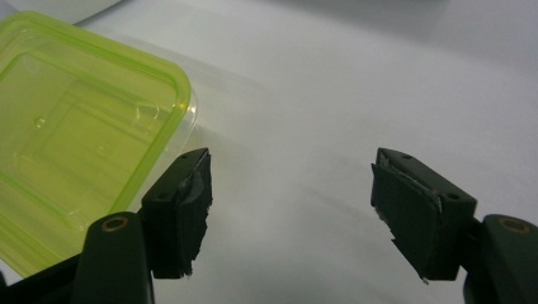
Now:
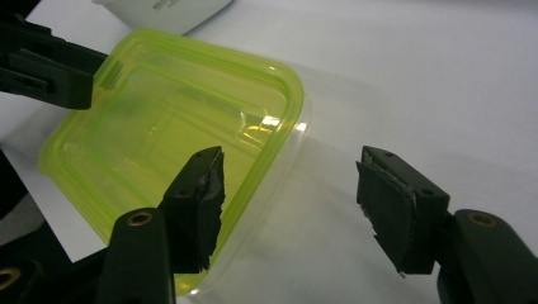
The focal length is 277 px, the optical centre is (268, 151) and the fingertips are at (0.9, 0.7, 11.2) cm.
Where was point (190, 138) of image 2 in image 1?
[91, 130]
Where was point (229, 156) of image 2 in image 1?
[124, 144]
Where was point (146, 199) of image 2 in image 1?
[40, 196]
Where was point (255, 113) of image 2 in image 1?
[148, 105]
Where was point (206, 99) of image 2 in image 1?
[103, 91]
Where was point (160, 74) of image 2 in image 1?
[50, 63]
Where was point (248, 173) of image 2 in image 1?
[142, 159]
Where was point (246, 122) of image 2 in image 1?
[141, 113]
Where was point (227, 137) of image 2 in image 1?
[125, 127]
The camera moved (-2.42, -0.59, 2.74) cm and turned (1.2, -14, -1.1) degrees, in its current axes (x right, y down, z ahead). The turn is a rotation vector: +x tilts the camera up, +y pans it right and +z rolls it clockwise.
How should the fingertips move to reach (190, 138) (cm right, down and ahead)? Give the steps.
Same point in image 1: (91, 130)
Lens distortion: too large to triangulate
Estimated depth ≈ 18.3 cm
Right of the camera = (x - centre x) · depth / focal length = (190 - 268) · 18.3 / 277 = -5.2 cm
Down from the camera = (y - centre y) · depth / focal length = (138 - 151) · 18.3 / 277 = -0.9 cm
Offset = (right, down, depth) - fingertips = (-5.2, -0.9, 18.3) - (0.9, 0.7, 11.2) = (-6.1, -1.6, 7.1) cm
Between the fingers? no
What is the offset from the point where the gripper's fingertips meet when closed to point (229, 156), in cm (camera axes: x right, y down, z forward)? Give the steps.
Same point in image 1: (124, 144)
Lens distortion: small
With the camera's turn undone = (124, 144) rotated by (-1.2, 14, 1.1) degrees = (202, 148)
Parallax in x = 202 - 229 = -27 px
Pixels from centre = 202 - 268 = -66 px
Depth = (focal length · move right - pixels from centre · move ahead) / parallax = (277 · (-2.42) - (-66) · 2.74) / (-27) = (-670.34 - (-180.84)) / (-27) = -489.5 / (-27) = 18.1 cm
Right of the camera = (x - centre x) · depth / focal length = (229 - 268) · 18.1 / 277 = -2.5 cm
Down from the camera = (y - centre y) · depth / focal length = (156 - 151) · 18.1 / 277 = 0.3 cm
Offset = (right, down, depth) - fingertips = (-2.5, 0.3, 18.1) - (0.9, 0.7, 11.2) = (-3.4, -0.4, 6.9) cm
Between the fingers? no
